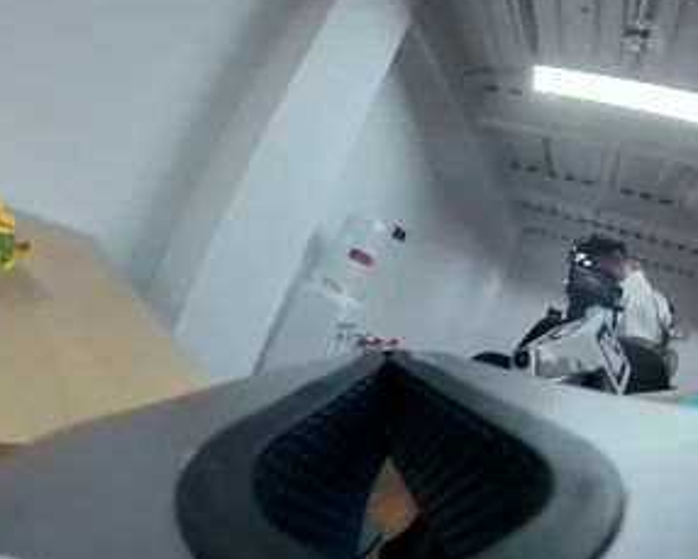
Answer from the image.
> In terms of depth, which comes first from the camera: pixel <523, 6> or pixel <560, 213>?
pixel <523, 6>
> Taking depth into account, what's the distance between pixel <523, 6> and pixel <291, 203>? (in feet)
7 feet
> Judging by depth only, is pixel <618, 208> nearer to the viewer than pixel <347, 62>? Return a boolean.
false
